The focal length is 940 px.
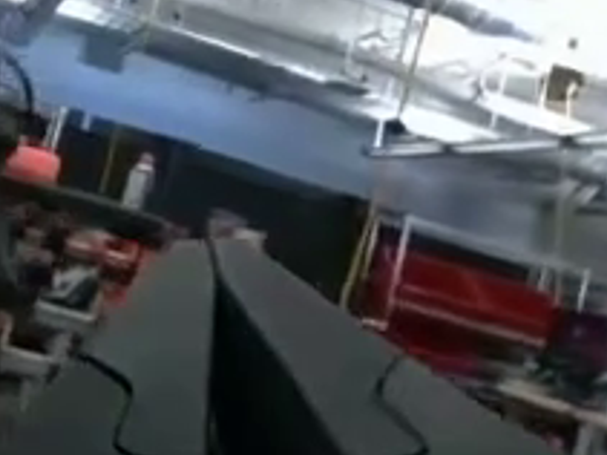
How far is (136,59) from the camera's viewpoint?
4972 mm

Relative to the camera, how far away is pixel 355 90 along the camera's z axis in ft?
17.553

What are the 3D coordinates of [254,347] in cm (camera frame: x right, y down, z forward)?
(-0.5, 1.0, 8.4)

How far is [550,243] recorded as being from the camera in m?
5.592

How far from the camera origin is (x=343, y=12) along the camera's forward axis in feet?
16.658

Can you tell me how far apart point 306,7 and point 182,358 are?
5114mm

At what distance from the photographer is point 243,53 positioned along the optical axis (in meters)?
5.133

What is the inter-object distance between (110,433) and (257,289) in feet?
0.099

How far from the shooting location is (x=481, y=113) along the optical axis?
5469 mm

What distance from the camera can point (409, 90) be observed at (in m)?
5.288

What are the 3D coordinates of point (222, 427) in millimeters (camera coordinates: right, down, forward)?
(-8, 19, 93)

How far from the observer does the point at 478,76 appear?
5.361m

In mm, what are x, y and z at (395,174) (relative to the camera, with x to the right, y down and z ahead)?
(480, -305, 5354)

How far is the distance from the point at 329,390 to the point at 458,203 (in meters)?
5.444

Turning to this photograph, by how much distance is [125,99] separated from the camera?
4903mm
